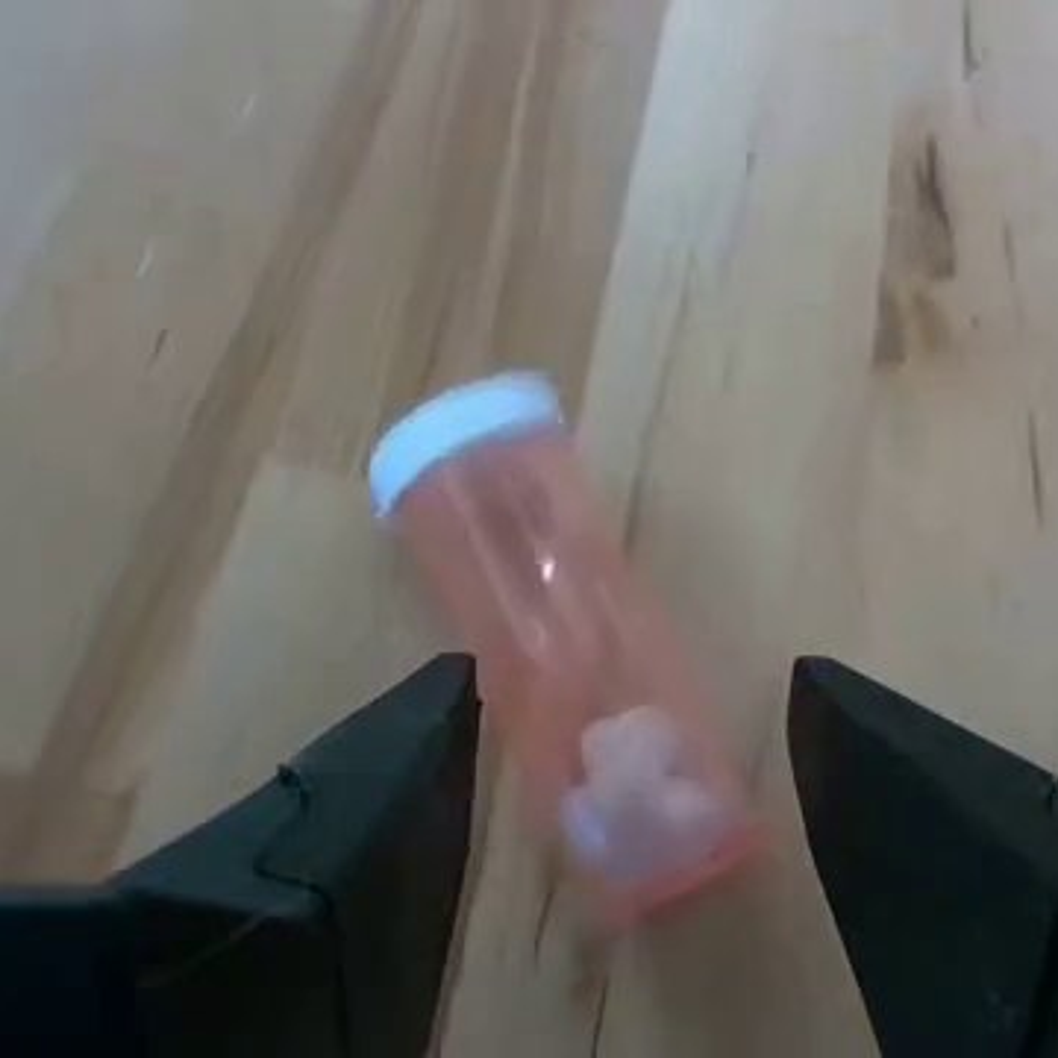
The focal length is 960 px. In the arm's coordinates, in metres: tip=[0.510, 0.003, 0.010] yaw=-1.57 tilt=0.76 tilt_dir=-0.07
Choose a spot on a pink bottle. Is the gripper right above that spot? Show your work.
Pink bottle: at (556, 677)
Where the gripper would land: (632, 735)
Gap right in the picture ≈ -0.011 m
Gap up in the picture ≈ 0.007 m
Picture right, in the arm's axes = (cos(yaw), sin(yaw)) = (cos(-1.57), sin(-1.57)) = (0.001, -1.000)
Picture up, in the arm's axes = (-sin(yaw), cos(yaw)) = (1.000, 0.001)
Move = gap right × picture right + gap up × picture up = -0.011 × (0.001, -1.000) + 0.007 × (1.000, 0.001) = (0.007, 0.011) m
Goal = tip + move = (0.510, 0.003) + (0.007, 0.011) = (0.517, 0.014) m
Distance to move = √(0.007² + 0.011²) = 0.013 m
Lined up (within 0.02 m)? 0.013 < 0.02, so yes
